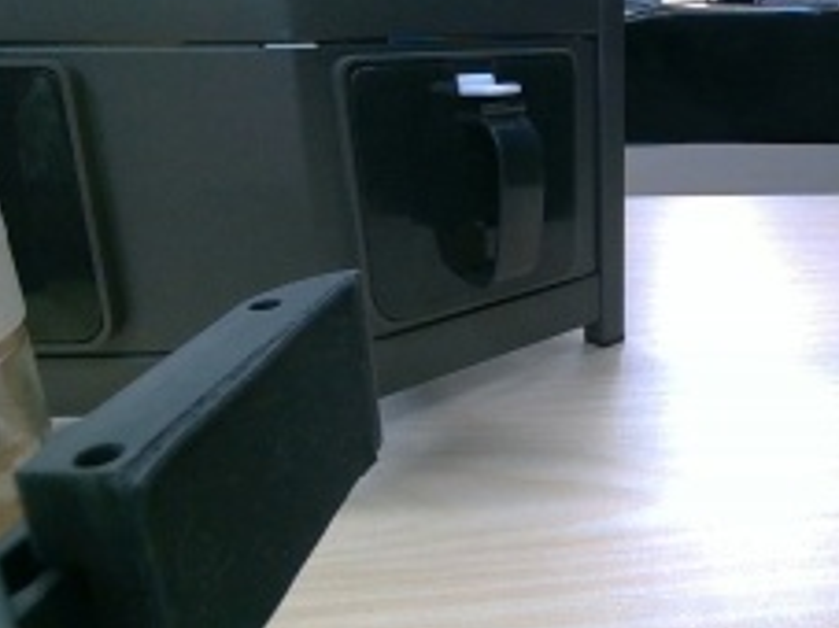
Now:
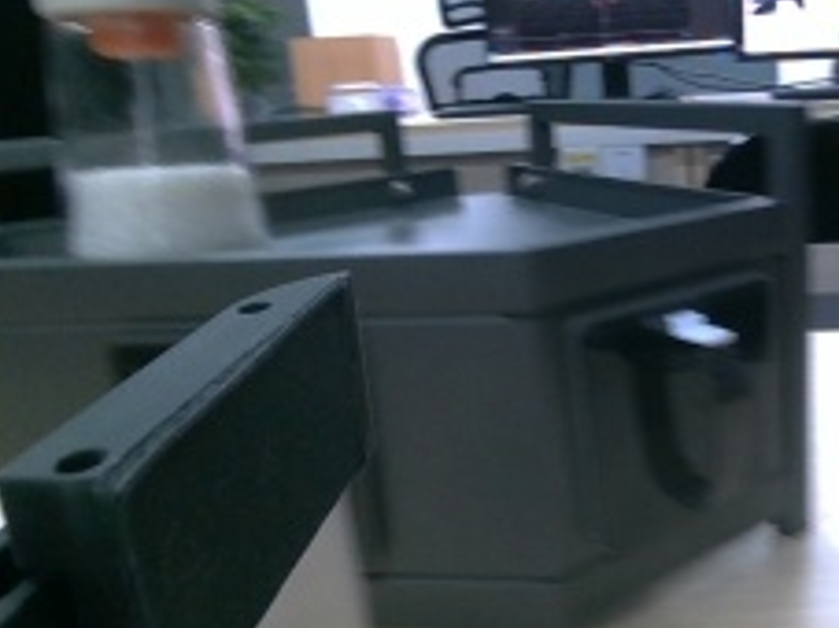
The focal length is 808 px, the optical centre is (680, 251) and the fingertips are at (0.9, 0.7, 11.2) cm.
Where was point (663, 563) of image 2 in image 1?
[457, 357]
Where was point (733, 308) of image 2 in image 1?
[533, 83]
